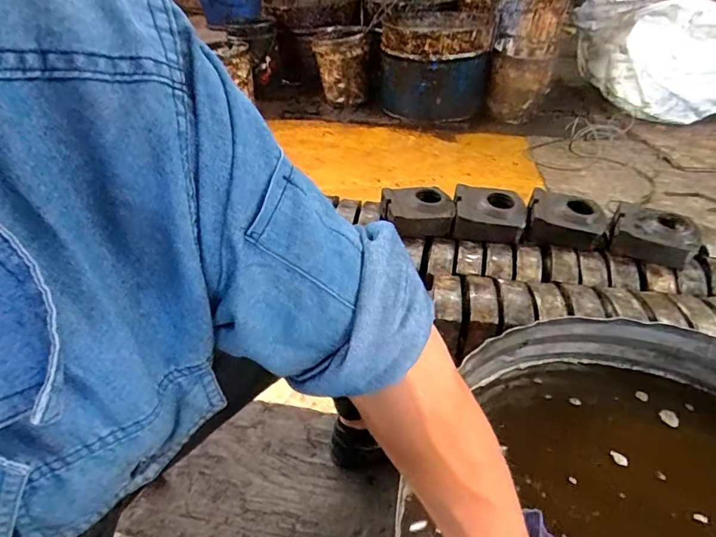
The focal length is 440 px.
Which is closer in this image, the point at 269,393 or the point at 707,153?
the point at 269,393

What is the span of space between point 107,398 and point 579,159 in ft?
8.00

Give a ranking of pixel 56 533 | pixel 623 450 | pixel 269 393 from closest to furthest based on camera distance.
pixel 56 533 → pixel 623 450 → pixel 269 393

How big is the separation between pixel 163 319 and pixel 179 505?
0.74 metres

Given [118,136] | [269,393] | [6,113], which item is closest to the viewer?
[6,113]

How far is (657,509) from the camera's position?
1.708 ft

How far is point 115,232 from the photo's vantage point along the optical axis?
0.709ft

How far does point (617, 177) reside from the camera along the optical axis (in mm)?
2001

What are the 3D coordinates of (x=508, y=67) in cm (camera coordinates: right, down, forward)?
(75.8, -101.4, 223.7)

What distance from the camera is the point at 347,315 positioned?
0.903 feet

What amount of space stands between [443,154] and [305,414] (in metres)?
1.50

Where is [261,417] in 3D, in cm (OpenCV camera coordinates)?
(-21.0, 32.5, 96.7)

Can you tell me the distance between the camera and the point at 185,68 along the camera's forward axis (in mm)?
205

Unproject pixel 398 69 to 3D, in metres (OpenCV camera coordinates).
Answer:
(0.219, -1.068, 2.385)

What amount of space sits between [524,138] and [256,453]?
2.03 metres

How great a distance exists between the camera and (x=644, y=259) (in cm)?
114.7

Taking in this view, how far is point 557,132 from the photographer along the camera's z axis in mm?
2284

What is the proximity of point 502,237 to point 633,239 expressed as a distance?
12.74 inches

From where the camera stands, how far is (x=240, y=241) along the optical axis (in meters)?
0.23

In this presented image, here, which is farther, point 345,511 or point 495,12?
point 495,12

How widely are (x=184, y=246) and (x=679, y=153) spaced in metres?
2.53

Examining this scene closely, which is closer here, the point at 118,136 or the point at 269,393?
the point at 118,136

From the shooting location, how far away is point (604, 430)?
0.60 metres
